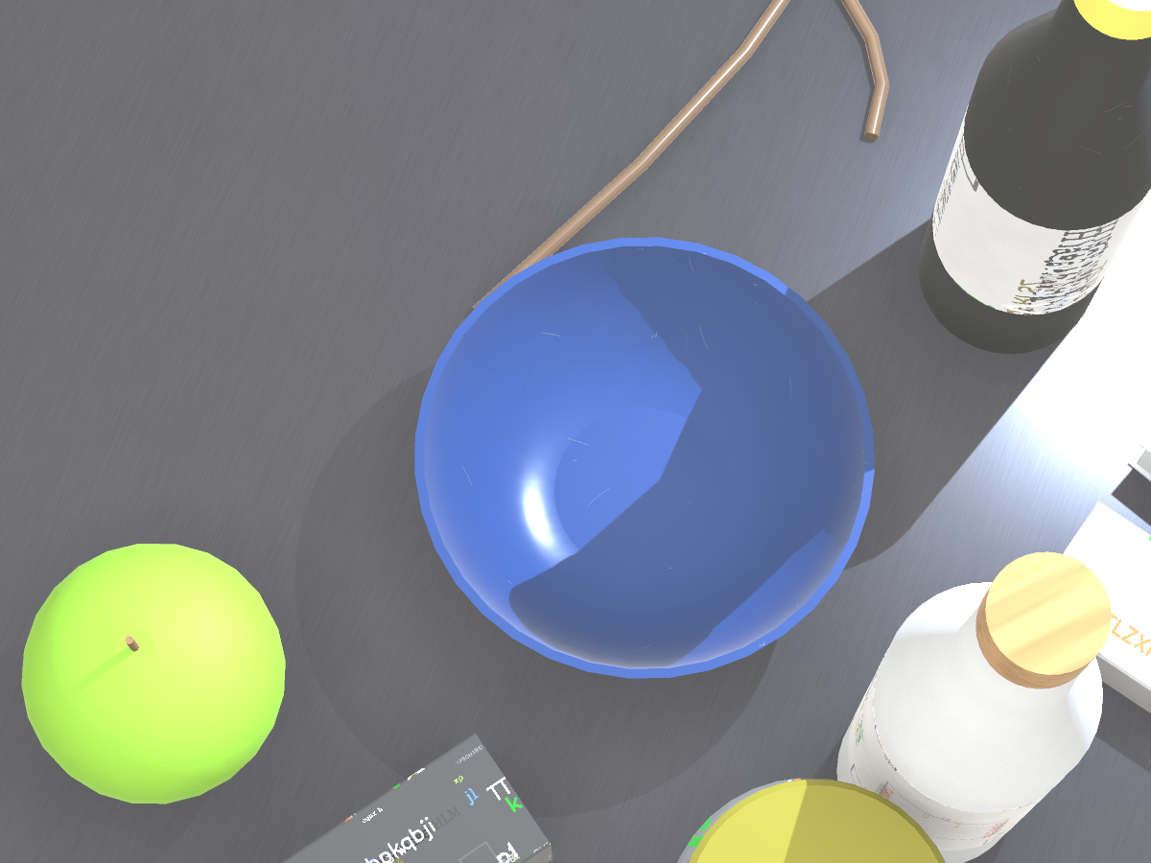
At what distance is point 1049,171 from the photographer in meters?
0.757

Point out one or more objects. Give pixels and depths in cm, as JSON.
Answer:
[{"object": "bottle", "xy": [984, 702], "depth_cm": 67.5}]

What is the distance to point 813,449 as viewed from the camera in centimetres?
86.5

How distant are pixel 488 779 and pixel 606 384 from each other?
14.5cm

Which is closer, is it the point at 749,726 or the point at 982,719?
the point at 982,719

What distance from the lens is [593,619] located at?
2.814 ft

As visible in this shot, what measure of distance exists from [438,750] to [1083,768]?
207 mm

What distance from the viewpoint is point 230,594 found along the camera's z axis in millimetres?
811

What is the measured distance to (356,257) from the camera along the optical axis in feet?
2.978

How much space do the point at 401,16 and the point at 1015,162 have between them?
263 mm

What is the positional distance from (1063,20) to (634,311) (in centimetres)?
21.1

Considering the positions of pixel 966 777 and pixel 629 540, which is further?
pixel 629 540

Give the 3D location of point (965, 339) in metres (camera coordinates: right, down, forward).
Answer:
(0.131, -0.031, 0.895)

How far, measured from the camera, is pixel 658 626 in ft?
2.814

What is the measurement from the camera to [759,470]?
0.879 metres

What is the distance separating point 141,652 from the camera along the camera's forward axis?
79.2 cm

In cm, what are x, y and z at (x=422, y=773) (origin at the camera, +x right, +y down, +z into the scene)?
(-4.7, 10.5, 82.1)
